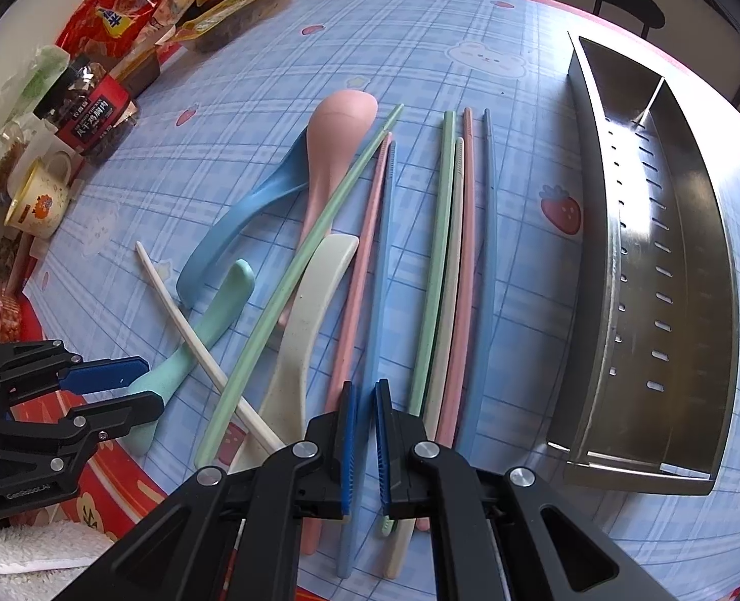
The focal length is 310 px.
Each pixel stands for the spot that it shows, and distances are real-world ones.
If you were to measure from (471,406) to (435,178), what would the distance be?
0.114 m

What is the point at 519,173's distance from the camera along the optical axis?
14.6 cm

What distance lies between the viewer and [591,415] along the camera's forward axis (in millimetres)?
75

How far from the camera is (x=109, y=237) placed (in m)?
0.201

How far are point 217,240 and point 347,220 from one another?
0.224ft

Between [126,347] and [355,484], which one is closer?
[355,484]

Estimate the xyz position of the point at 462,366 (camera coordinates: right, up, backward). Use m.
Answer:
(0.038, -0.027, -0.121)

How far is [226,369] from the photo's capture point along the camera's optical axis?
145mm

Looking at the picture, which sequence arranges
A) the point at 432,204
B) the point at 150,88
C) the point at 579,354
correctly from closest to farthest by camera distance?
the point at 579,354, the point at 432,204, the point at 150,88

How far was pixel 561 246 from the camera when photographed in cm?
13.2

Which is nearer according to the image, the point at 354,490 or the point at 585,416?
the point at 585,416

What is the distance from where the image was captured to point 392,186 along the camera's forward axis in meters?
0.155

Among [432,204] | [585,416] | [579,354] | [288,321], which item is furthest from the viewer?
[432,204]

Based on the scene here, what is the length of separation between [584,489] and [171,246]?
275 millimetres

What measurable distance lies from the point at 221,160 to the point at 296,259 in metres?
0.123

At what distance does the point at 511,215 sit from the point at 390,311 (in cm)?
7.8

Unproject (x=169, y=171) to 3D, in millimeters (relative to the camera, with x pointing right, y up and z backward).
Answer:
(-165, 109, -203)

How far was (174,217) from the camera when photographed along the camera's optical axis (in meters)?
0.185

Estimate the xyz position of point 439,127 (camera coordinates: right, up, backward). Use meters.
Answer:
(0.042, 0.105, -0.164)

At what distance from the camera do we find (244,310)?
0.500ft

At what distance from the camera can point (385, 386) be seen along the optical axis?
0.117 m

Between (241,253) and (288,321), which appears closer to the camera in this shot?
(288,321)

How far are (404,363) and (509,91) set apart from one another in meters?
0.195
